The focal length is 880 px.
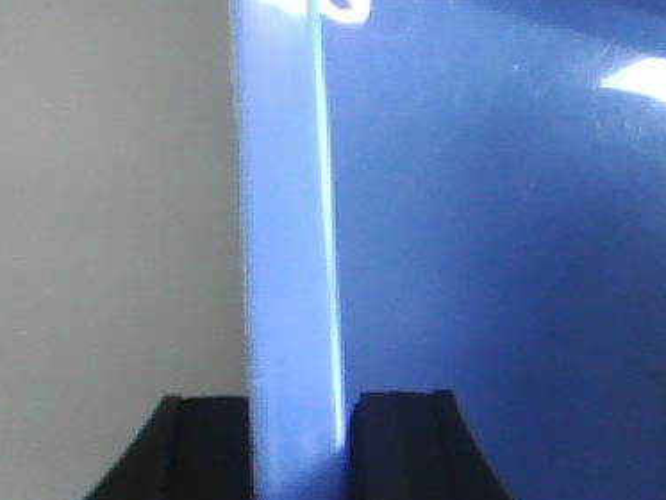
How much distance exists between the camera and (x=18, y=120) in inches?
50.24

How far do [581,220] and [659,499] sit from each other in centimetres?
6.2

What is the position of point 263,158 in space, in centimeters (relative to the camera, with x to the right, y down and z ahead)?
(-0.9, -1.2, 11.4)

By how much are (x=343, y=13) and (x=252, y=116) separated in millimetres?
77

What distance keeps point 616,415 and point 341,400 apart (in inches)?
4.14

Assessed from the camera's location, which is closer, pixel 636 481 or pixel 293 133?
pixel 293 133

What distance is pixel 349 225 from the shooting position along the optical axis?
179 mm

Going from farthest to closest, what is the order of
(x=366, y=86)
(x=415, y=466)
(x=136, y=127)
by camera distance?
1. (x=136, y=127)
2. (x=366, y=86)
3. (x=415, y=466)

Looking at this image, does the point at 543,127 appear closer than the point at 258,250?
No

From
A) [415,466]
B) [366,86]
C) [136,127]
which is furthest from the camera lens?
[136,127]

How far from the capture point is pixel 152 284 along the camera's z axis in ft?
3.289

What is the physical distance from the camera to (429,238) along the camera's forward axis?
183 millimetres

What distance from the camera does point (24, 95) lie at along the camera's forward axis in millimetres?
1264

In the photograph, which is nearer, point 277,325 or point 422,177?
point 277,325

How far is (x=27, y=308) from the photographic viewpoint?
1137 mm

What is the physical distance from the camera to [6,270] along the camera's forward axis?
46.55 inches

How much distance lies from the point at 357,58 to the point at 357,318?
2.15 inches

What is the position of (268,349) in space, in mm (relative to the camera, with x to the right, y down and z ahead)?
(-8, 12, 107)

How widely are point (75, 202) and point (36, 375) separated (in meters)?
0.248

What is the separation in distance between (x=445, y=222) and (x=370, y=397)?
8.1cm

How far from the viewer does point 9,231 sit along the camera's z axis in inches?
48.57

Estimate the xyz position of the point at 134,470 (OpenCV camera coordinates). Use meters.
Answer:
(-0.021, 0.023, 0.092)

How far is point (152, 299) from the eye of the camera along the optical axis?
39.13 inches
